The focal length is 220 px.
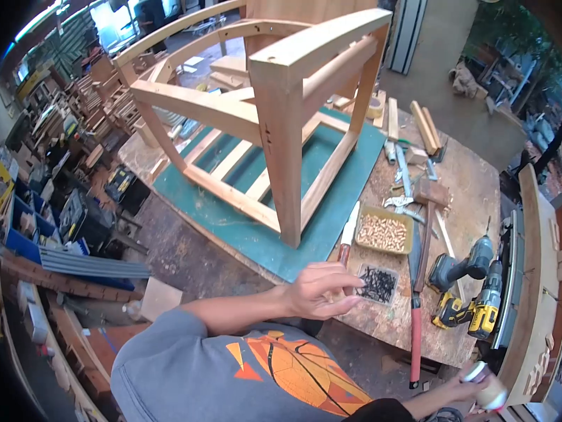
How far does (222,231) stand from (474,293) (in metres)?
0.87

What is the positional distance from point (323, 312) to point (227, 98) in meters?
0.32

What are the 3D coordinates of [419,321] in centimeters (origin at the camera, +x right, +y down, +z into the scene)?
(39.5, 33.1, 47.8)

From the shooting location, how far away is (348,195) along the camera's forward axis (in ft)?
2.13

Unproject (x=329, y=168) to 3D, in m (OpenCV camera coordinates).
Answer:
(0.135, -0.117, 0.583)

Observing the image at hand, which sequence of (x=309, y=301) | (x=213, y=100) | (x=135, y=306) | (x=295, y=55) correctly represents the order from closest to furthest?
(x=295, y=55), (x=213, y=100), (x=309, y=301), (x=135, y=306)

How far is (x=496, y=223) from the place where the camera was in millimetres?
579

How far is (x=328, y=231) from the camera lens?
0.60 m

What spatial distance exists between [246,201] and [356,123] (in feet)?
1.32

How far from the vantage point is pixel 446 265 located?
0.48m

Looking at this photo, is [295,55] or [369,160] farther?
[369,160]

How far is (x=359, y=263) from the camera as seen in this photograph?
587mm

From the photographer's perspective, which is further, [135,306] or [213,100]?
[135,306]

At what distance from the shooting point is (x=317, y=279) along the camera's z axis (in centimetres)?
28.1

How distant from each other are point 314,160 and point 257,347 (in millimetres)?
608

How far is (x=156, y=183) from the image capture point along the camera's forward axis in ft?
2.45

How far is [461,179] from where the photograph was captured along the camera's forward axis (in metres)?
0.69

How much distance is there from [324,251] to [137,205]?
189.4 cm

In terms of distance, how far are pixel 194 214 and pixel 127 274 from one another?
4.512 feet

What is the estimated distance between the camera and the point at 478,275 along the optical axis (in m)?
0.33

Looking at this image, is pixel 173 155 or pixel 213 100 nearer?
pixel 213 100

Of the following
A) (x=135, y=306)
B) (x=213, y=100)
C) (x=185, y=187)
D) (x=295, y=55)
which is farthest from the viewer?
(x=135, y=306)

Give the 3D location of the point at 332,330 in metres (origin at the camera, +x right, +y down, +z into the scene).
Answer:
(0.315, 0.768, 1.207)
